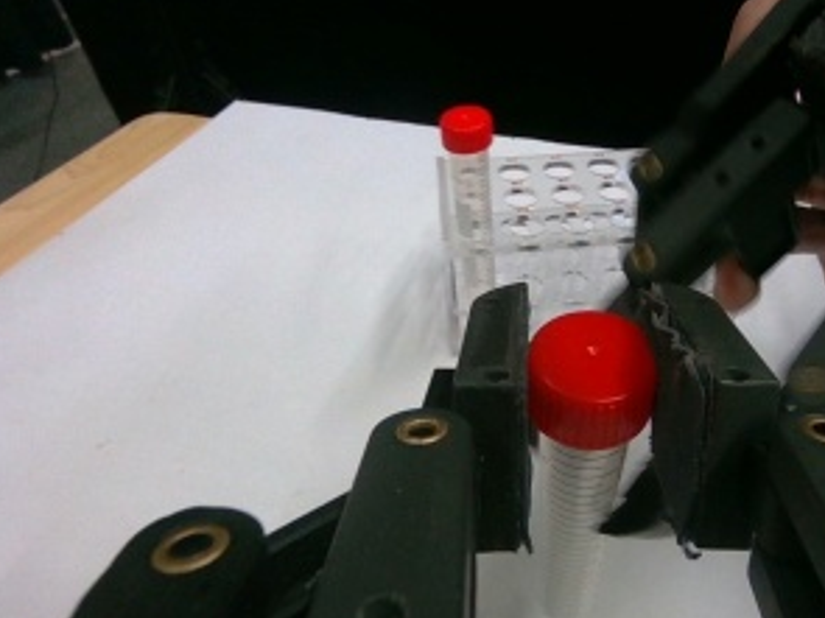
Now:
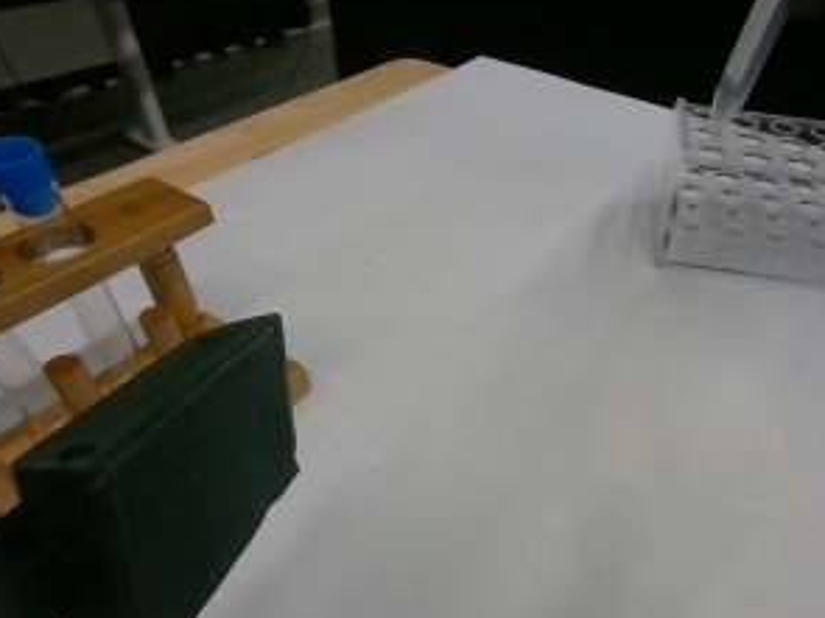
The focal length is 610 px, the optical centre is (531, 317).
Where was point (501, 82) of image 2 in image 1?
[265, 130]
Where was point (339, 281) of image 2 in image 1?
[65, 484]
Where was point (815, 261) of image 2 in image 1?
hidden
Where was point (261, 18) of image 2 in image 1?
[5, 44]
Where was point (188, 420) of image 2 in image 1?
on the gripper
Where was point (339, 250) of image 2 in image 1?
[64, 434]
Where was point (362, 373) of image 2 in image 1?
out of view
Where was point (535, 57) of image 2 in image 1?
[331, 54]
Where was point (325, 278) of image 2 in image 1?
[45, 484]
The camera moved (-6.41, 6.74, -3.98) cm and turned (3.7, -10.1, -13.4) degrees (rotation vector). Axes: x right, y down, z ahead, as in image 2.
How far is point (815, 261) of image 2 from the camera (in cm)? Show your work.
Same point in image 1: hidden, so can't triangulate
Depth by eye: about 35.5 cm
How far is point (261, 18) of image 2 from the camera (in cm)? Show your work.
Same point in image 1: (5, 44)
Lens distortion: small
Without the rotation = (5, 44) rotated by (-3.7, 10.1, 13.4) degrees = (239, 30)
Shift in x = 239 - 261 = -22 px
Pixels from centre = 239 - 531 = -292 px
Depth = (focal length * move right - pixels from centre * move ahead) / shift = (610 * (-6.41) - (-292) * (-3.98)) / (-22) = (-3910.1 - 1162.16) / (-22) = -5072.26 / (-22) = 230.6 cm
